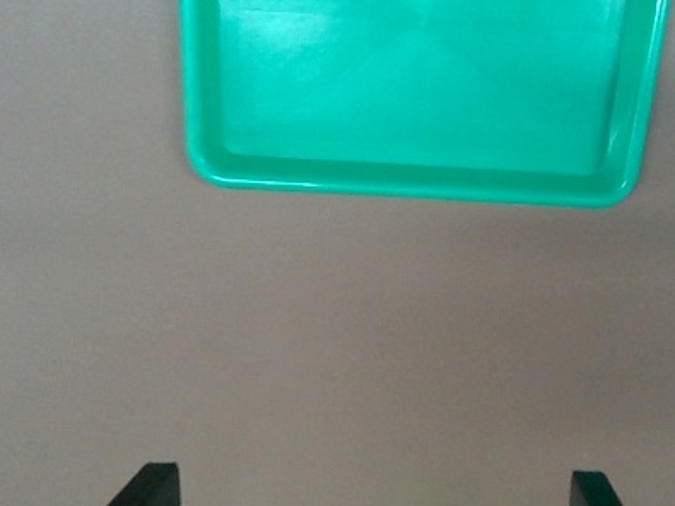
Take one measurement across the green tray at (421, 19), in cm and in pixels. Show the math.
Actual size ≈ 33.6 cm
Edge pixels: (181, 23), (663, 23)
Size in the image = 663 − 181 = 482 px
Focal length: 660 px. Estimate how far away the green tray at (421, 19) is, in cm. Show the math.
Distance from the camera = focal length × actual size ÷ size in the image = 660 × 33.6 ÷ 482 = 46.0 cm
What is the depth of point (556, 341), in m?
0.579
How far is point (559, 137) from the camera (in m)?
0.512
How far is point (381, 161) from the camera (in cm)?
51.4
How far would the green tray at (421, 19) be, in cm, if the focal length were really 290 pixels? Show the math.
Distance from the camera = focal length × actual size ÷ size in the image = 290 × 33.6 ÷ 482 = 20.2 cm
